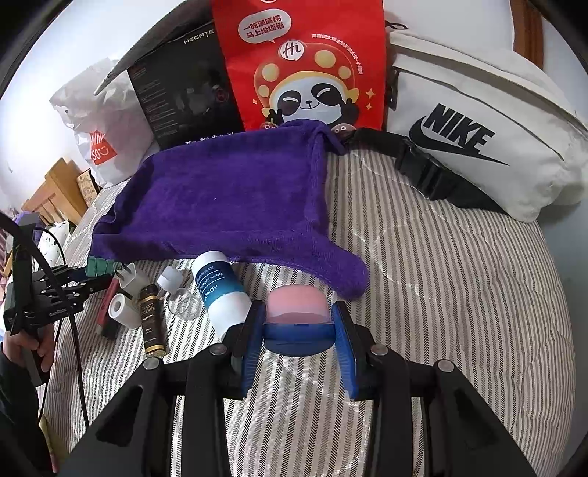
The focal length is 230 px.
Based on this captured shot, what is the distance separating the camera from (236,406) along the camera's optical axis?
136 millimetres

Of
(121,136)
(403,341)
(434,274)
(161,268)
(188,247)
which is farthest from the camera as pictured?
(121,136)

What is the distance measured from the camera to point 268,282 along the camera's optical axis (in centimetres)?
19.6

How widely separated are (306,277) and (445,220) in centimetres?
16.6

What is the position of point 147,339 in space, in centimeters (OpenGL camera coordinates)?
(-14.3, -8.4, -16.5)

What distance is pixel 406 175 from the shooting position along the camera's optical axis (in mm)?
253

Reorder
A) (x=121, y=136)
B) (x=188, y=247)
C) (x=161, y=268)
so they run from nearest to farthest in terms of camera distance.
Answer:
(x=188, y=247), (x=161, y=268), (x=121, y=136)

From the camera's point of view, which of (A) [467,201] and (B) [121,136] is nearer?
(A) [467,201]

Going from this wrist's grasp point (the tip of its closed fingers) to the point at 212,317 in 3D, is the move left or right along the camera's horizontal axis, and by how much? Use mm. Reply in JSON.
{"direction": "left", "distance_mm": 66}

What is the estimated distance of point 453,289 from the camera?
16.5 centimetres

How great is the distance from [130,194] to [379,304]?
0.396 meters

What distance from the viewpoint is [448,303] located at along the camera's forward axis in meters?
0.160

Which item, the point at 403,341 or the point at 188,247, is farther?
the point at 188,247

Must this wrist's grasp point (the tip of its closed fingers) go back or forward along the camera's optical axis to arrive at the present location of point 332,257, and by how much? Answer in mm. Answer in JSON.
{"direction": "forward", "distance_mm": 40}

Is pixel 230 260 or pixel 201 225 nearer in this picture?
pixel 230 260

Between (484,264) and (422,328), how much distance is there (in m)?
0.104

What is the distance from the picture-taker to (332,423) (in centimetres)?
12.2

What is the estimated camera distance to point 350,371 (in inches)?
2.69

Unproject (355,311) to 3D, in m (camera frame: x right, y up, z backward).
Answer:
(0.044, -0.049, -0.170)

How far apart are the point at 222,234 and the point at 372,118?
0.900 ft

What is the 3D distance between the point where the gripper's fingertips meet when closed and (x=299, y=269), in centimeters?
7.0

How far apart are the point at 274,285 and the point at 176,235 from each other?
109mm

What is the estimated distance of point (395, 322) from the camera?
16.0 centimetres

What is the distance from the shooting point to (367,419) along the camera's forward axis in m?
0.120

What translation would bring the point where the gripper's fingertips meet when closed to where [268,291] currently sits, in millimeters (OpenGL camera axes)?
(-27, 1, -61)

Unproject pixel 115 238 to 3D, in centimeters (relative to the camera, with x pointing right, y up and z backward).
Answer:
(-23.4, 1.4, -21.8)

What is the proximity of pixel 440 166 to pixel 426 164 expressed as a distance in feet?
0.058
